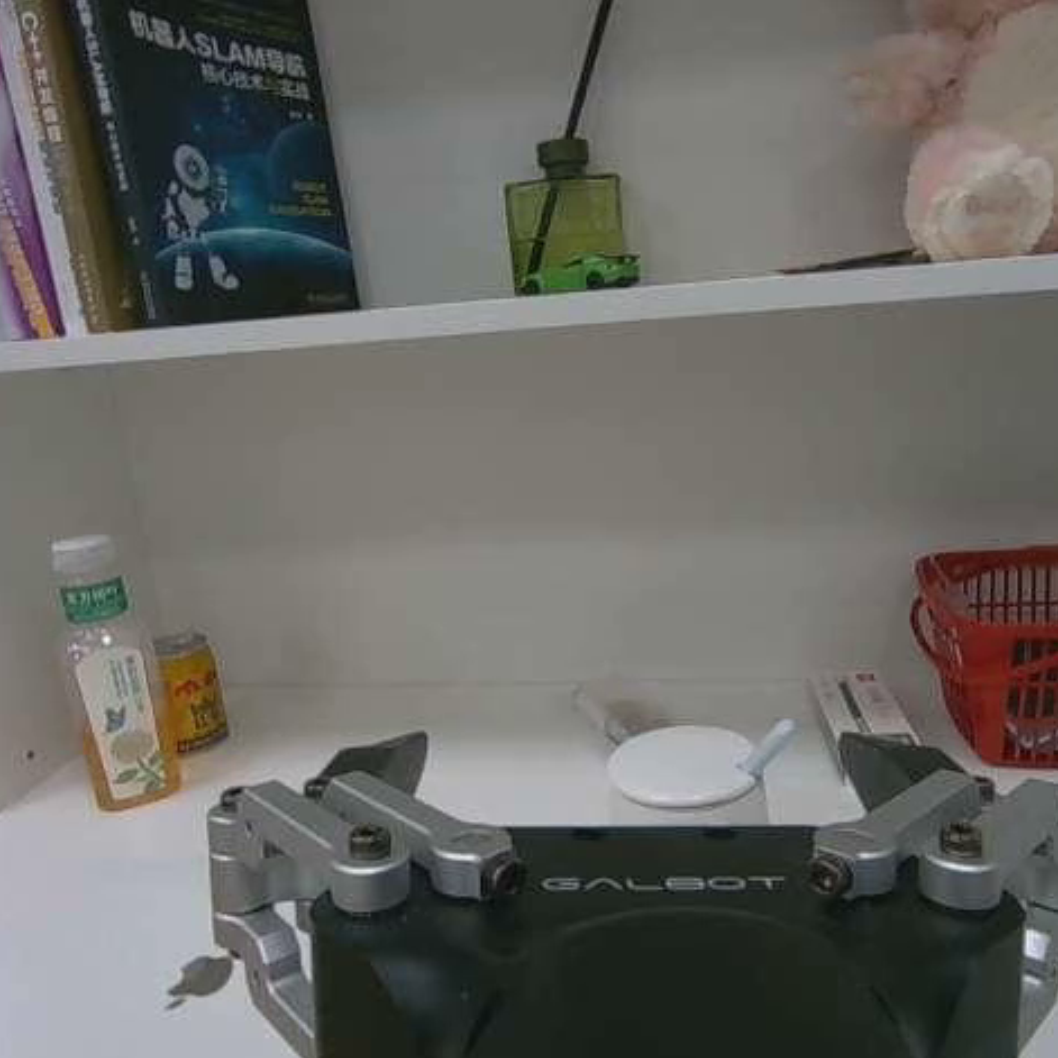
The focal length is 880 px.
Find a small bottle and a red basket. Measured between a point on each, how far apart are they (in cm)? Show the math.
Small bottle: at (108, 663), depth ≈ 61.7 cm
Red basket: at (1043, 686), depth ≈ 57.2 cm
Difference in the image plane ≈ 63.6 cm
Depth difference = 61.7 - 57.2 = 4.5 cm
Total distance = √(difference in the image plane² + depth difference²) = √(63.6² + 4.5²) = 63.8 cm
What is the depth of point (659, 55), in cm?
65.8
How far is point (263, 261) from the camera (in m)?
0.64
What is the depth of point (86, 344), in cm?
53.6
